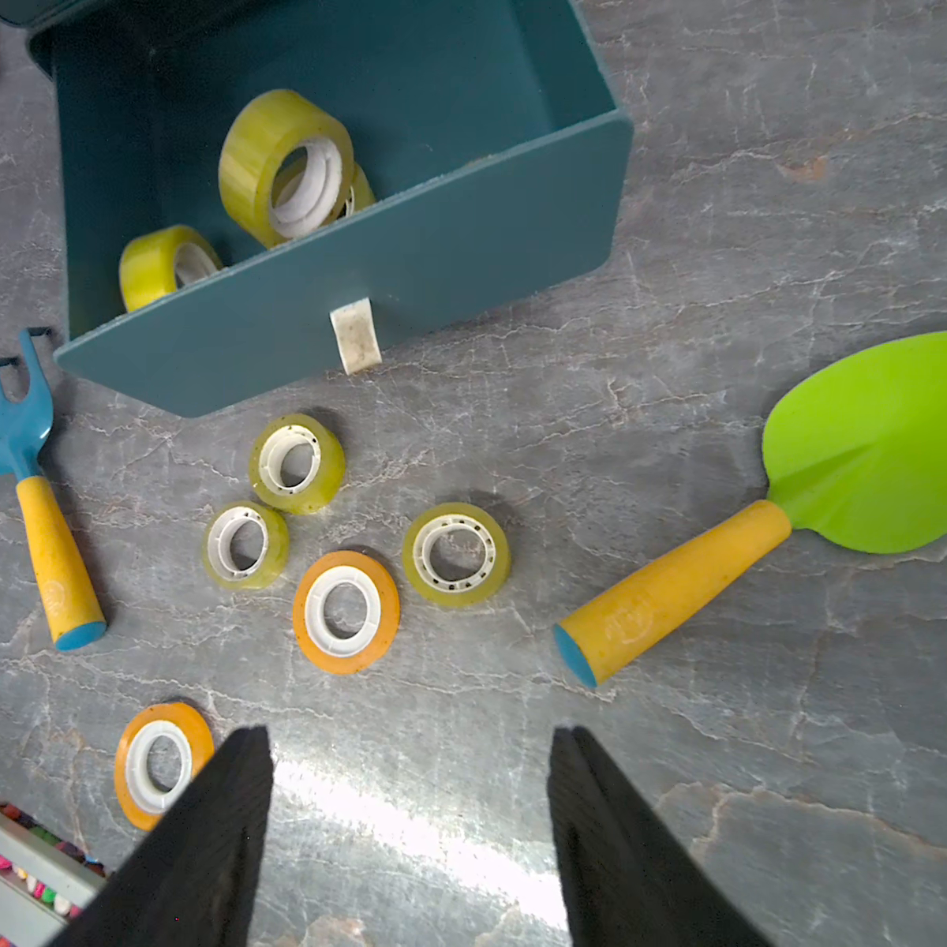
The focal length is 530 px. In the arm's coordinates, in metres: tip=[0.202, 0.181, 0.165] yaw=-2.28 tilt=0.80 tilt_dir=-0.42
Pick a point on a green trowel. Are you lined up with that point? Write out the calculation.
Green trowel: pixel (907, 443)
Going straight down, the gripper lands at: (500, 686)
Error right in the image ≈ 0.167 m
Error up in the image ≈ 0.092 m
Image right, in the arm's axes = (cos(yaw), sin(yaw)) = (cos(-2.28), sin(-2.28)) = (-0.651, -0.759)
Image up, in the arm's axes = (-sin(yaw), cos(yaw)) = (0.759, -0.651)
Move = error right × image right + error up × image up = 0.167 × (-0.651, -0.759) + 0.092 × (0.759, -0.651) = (-0.039, -0.187) m
New position = tip + move = (0.202, 0.181) + (-0.039, -0.187) = (0.163, -0.006) m
Length of the move = √((-0.039)² + (-0.187)²) = 0.191 m
Lined up (within 0.02 m)? 0.191 ≥ 0.02, so no
